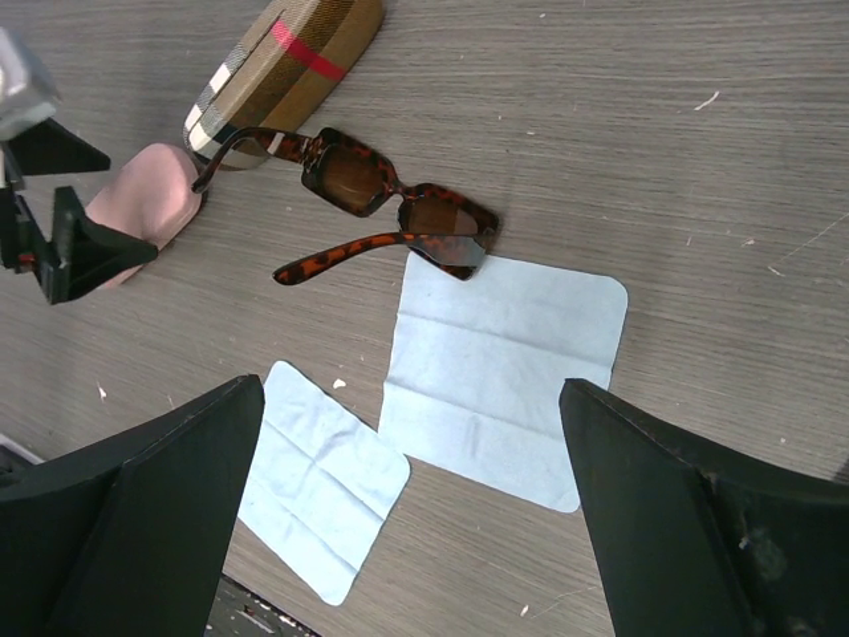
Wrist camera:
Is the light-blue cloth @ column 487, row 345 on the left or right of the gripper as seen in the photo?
right
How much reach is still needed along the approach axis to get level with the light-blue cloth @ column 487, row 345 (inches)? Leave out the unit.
4.3
